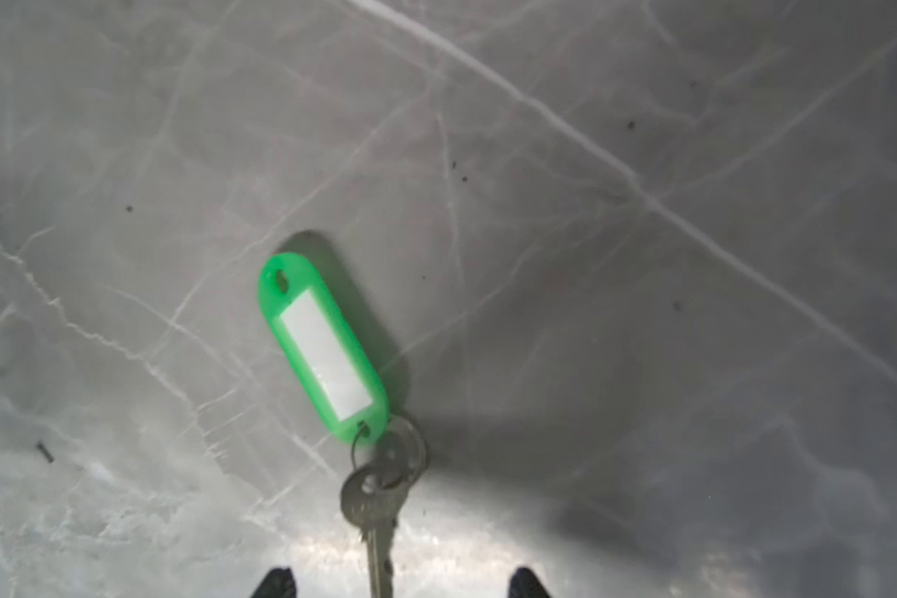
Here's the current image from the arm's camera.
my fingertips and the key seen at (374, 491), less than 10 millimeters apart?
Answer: no
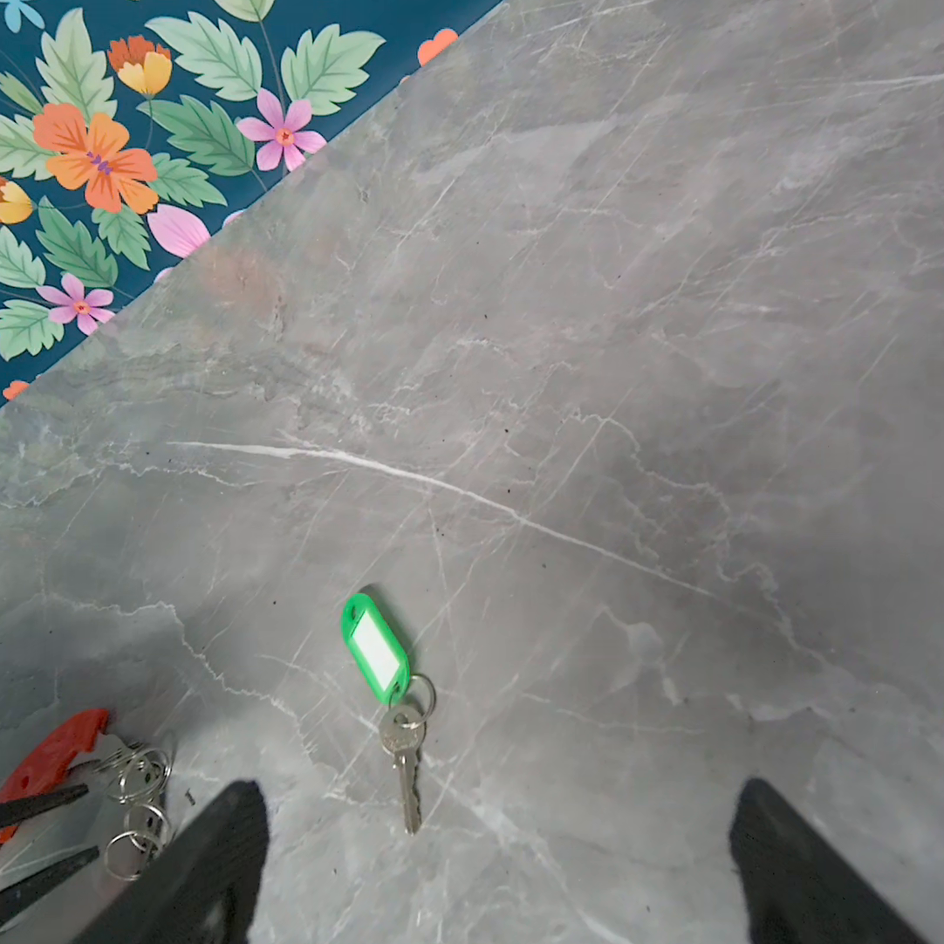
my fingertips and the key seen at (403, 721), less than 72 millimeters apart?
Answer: no
